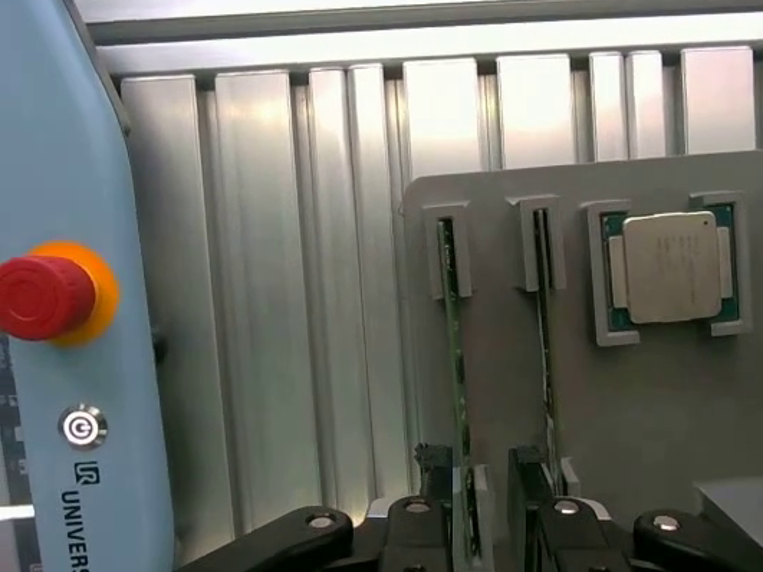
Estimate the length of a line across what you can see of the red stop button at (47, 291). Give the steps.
Real size ≈ 2.7 cm
Opposite edges: (47, 256), (47, 338)
Size in the image = 338 - 256 = 82 px
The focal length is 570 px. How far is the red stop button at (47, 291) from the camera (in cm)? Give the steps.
Distance from the camera = focal length × real size / size in the image = 570 × 2.7 / 82 = 18.8 cm
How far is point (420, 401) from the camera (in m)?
0.247
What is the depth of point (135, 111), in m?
0.238
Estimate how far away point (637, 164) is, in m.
0.238
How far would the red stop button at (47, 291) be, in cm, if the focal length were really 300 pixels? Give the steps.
Distance from the camera = focal length × real size / size in the image = 300 × 2.7 / 82 = 9.9 cm
